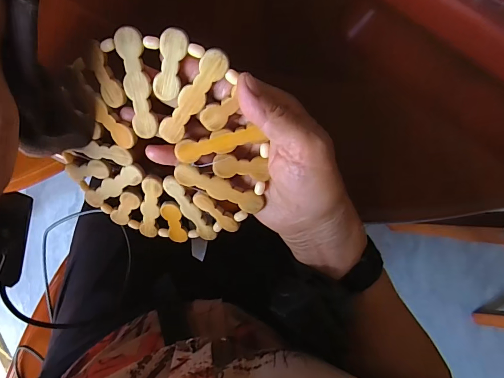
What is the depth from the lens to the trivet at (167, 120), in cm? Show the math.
Edge pixels: (174, 27), (174, 242)
True span parallel to the image plane: about 15.5 cm
Span in pixels = 242 - 27 = 215 px
Focal length: about 350 px
Distance from the camera = focal length * true span / span in pixels = 350 * 15.5 / 215 = 25.2 cm
